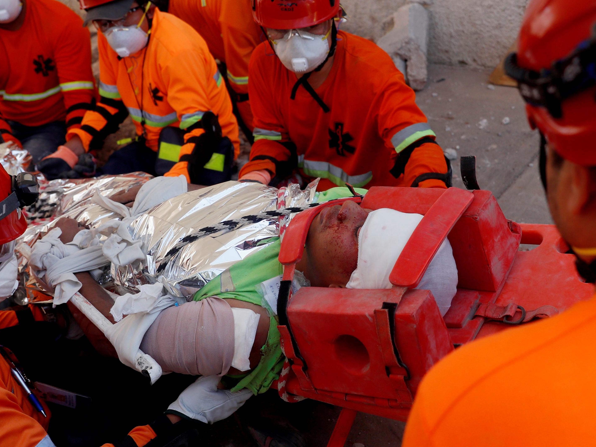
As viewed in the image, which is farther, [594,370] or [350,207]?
[350,207]

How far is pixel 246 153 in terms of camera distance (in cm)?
519

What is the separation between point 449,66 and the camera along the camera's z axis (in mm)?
5446

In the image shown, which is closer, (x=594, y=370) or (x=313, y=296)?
(x=594, y=370)

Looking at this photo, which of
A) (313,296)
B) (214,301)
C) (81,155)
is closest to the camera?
(313,296)

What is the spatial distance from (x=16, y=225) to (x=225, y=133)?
2.18m

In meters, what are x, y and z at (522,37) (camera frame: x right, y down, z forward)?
(0.29, -0.24, 0.81)

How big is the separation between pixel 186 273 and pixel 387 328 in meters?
0.96

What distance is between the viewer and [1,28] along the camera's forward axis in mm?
4924

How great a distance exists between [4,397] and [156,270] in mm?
679

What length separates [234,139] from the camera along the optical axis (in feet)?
14.2

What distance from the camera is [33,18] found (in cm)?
496

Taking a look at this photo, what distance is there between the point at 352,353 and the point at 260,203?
0.98 metres

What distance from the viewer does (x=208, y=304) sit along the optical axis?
2191mm

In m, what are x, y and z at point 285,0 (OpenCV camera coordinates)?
(-0.05, -1.00, 2.88)

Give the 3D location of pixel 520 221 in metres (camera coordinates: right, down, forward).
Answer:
(1.27, -0.01, 3.59)

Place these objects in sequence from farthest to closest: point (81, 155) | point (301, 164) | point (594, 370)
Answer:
1. point (81, 155)
2. point (301, 164)
3. point (594, 370)

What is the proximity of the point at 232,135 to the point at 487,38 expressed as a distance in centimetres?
231

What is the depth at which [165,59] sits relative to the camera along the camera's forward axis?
4.07 m

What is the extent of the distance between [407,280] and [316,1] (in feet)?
5.42

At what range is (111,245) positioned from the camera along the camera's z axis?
2606 millimetres

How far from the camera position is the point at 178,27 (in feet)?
13.8
